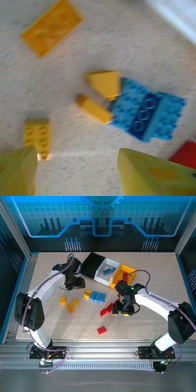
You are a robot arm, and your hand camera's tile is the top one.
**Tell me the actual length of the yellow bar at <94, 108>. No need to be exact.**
about 5 centimetres

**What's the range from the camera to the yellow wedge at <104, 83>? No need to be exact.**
about 18 centimetres

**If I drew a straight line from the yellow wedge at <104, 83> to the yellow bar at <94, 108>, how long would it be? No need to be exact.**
about 3 centimetres

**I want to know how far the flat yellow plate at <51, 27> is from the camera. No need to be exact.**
about 17 centimetres

